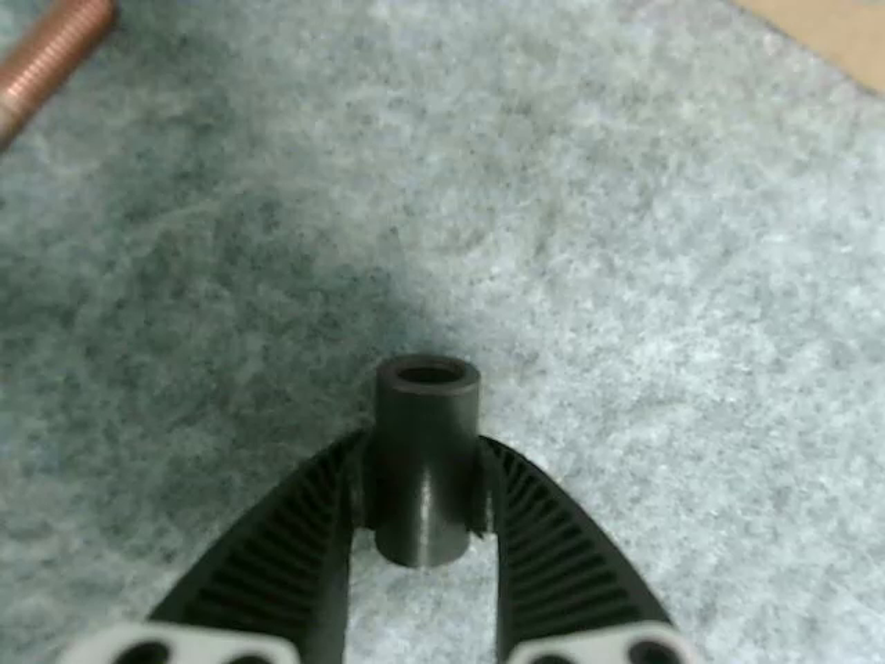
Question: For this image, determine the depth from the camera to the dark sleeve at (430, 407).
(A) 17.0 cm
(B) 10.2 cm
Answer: B

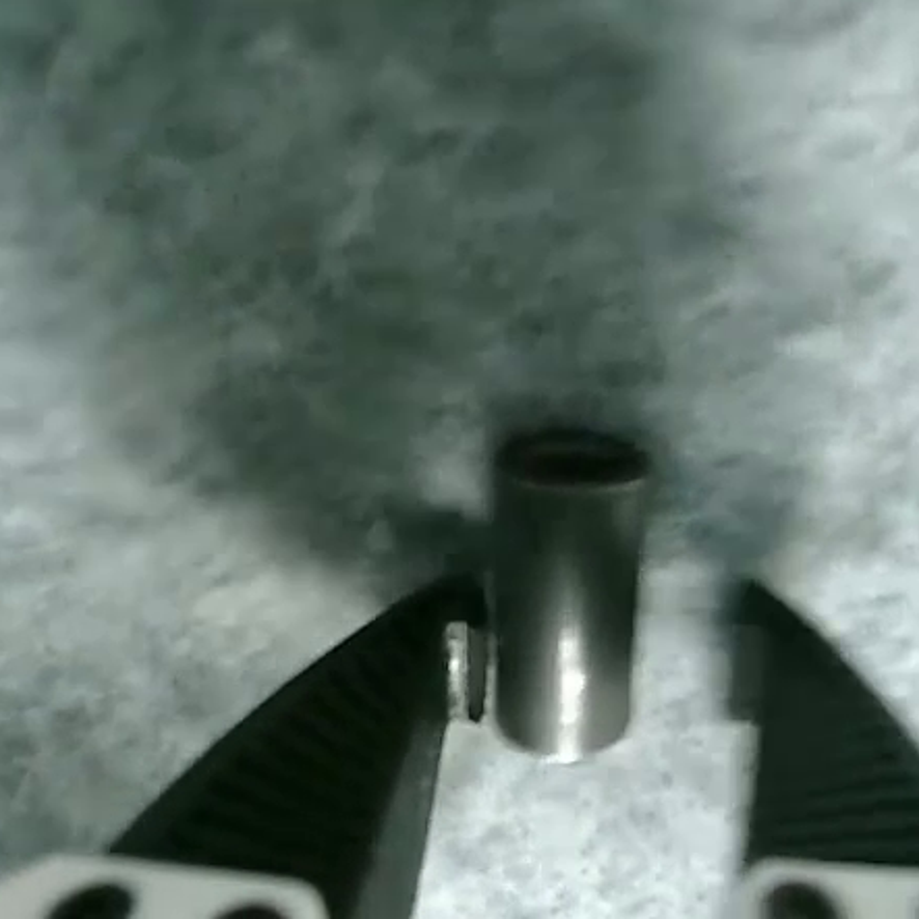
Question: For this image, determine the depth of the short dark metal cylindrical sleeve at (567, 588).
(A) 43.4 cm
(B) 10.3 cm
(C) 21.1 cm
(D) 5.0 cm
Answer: B

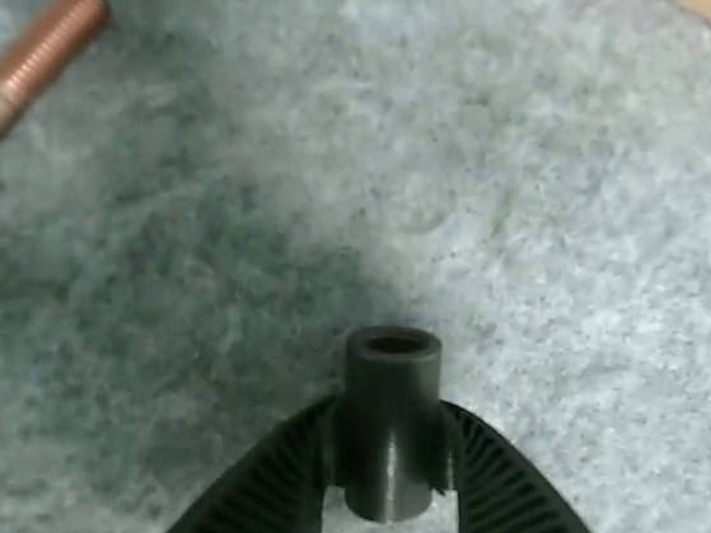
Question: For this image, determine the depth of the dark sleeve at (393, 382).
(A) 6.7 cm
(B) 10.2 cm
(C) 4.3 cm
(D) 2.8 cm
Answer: B

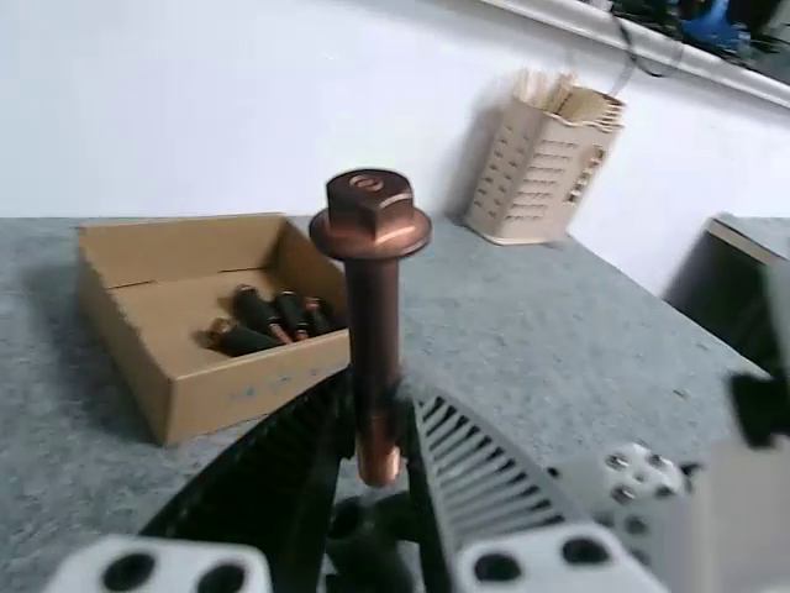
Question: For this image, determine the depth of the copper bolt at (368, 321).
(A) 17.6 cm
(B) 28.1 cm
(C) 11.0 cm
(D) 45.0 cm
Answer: C

